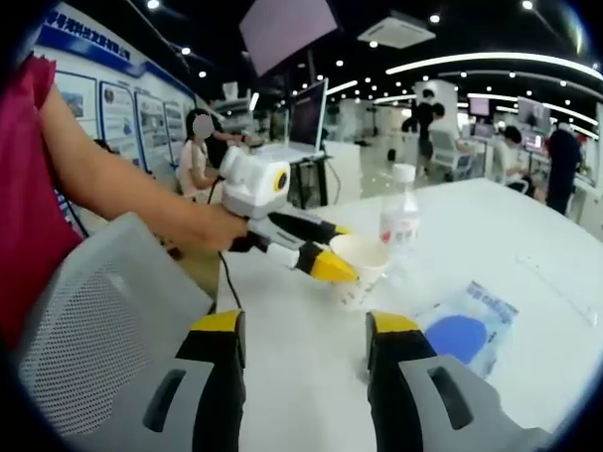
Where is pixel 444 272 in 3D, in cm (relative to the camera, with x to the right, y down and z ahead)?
(24.6, 8.2, 29.7)

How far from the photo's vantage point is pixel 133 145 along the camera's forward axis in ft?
5.38

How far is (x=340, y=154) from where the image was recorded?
6.450 ft

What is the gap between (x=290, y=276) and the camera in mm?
350

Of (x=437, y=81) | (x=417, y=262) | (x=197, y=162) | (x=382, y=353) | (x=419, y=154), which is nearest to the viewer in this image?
(x=382, y=353)

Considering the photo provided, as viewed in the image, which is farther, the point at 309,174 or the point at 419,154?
the point at 419,154

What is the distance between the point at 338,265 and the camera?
0.21m

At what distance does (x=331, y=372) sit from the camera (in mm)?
189

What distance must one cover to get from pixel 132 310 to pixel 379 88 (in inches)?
230.47

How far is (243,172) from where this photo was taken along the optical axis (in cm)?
21.6

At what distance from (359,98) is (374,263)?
5.48 metres

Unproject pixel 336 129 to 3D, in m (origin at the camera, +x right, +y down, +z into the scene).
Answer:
(0.868, -2.409, 4.838)

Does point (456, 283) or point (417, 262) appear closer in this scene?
point (456, 283)

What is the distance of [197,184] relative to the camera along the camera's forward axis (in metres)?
1.37

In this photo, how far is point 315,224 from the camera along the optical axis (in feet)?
0.94

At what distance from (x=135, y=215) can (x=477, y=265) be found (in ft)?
1.83

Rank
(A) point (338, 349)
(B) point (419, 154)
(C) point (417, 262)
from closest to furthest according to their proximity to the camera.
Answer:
(A) point (338, 349), (C) point (417, 262), (B) point (419, 154)

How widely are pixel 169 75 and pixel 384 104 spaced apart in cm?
490.3

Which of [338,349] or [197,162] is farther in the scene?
[197,162]

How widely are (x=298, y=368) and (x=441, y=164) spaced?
3193 mm

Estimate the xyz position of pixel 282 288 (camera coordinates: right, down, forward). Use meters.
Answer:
(-0.030, 0.100, 0.325)

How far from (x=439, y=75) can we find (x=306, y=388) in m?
6.16

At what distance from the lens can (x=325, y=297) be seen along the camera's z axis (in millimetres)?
298
